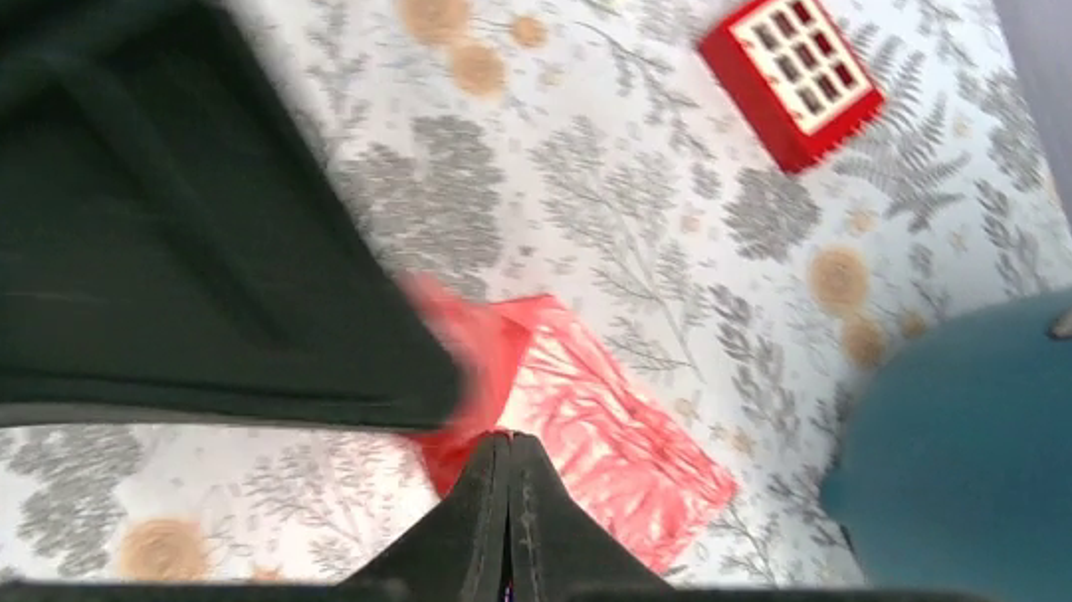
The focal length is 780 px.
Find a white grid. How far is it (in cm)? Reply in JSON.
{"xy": [787, 36], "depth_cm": 44.3}
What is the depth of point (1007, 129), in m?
0.510
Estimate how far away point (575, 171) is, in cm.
44.6
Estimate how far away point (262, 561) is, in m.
0.398
